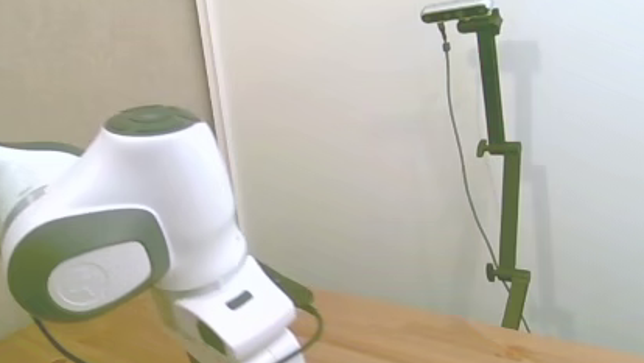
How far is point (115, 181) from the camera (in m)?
0.424
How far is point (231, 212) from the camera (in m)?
0.476
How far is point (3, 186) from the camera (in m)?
0.491
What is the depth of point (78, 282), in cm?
41.5
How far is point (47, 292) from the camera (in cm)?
41.0
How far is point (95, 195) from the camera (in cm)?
42.1
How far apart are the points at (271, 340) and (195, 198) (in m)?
0.129
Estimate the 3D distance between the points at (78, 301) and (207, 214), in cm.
11.0
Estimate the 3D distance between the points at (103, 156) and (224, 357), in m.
0.205
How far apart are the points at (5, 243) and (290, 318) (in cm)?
22.0
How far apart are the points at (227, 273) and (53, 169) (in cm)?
16.1
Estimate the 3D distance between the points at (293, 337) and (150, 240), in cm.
14.2
